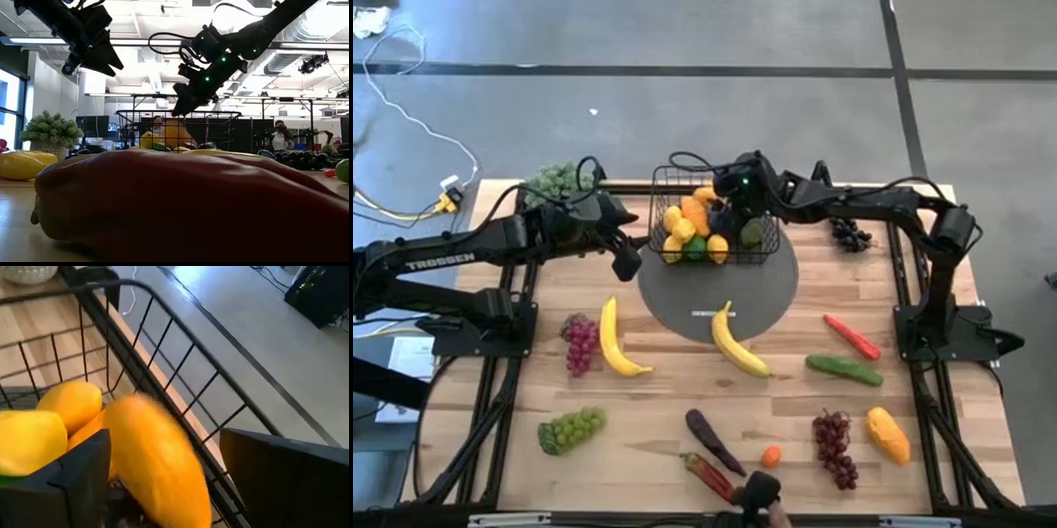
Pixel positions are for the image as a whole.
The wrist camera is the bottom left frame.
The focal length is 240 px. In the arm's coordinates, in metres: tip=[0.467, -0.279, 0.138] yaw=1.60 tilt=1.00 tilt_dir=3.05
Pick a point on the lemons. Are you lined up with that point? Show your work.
Lemons: at (16, 441)
Going straight down, the gripper lands at: (153, 461)
Error right in the picture ~ -0.086 m
Error up in the picture ~ 0.018 m
Picture right, in the arm's axes = (cos(yaw), sin(yaw)) = (cos(1.60), sin(1.60)) = (-0.029, 1.000)
Picture up, in the arm's axes = (-sin(yaw), cos(yaw)) = (-1.000, -0.029)
Move = error right * picture right + error up * picture up = -0.086 * (-0.029, 1.000) + 0.018 * (-1.000, -0.029) = (-0.016, -0.087) m
Target = tip + move = (0.467, -0.279) + (-0.016, -0.087) = (0.451, -0.366) m
Distance to move = sqrt((-0.016)**2 + (-0.087)**2) = 0.088 m
Lined up (within 0.02 m)? 0.088 >= 0.02, so no
